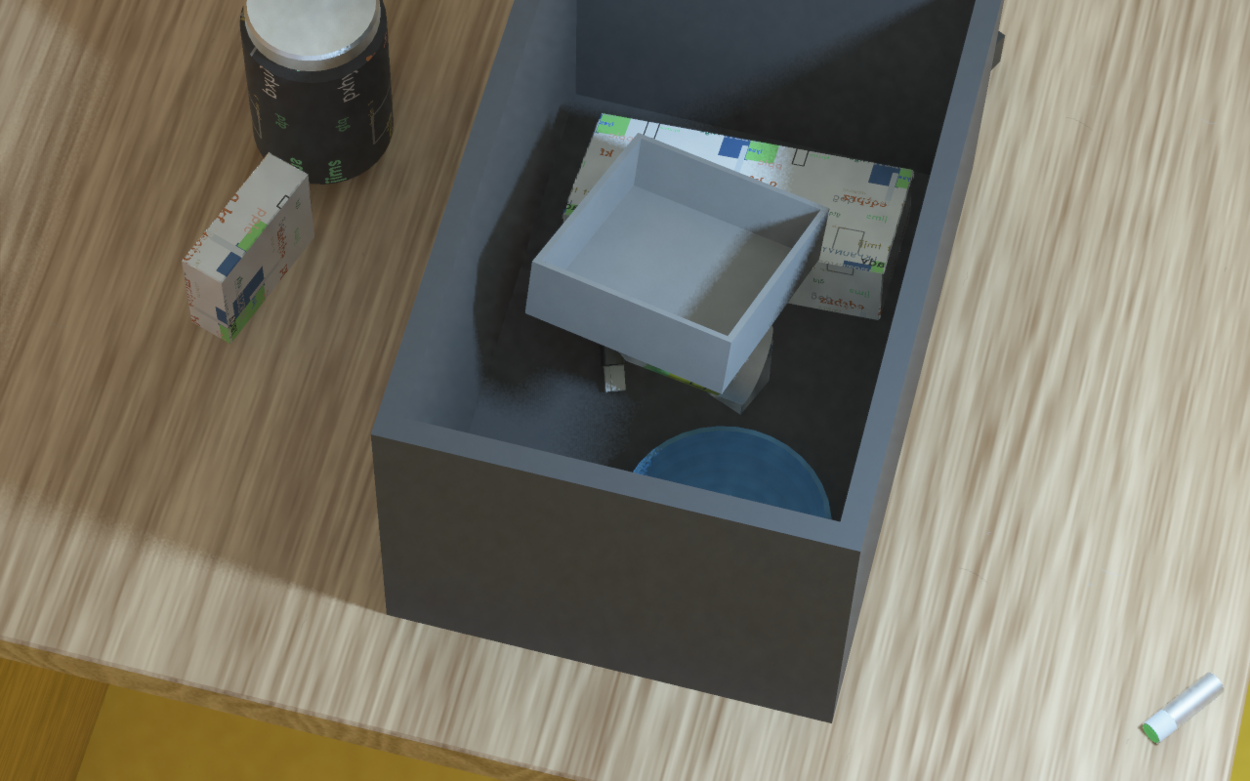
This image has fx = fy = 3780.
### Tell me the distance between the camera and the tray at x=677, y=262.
approximately 212 cm

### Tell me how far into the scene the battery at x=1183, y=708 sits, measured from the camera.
approximately 211 cm

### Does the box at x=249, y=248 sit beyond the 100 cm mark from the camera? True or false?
true

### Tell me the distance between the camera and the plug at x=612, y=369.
approximately 221 cm

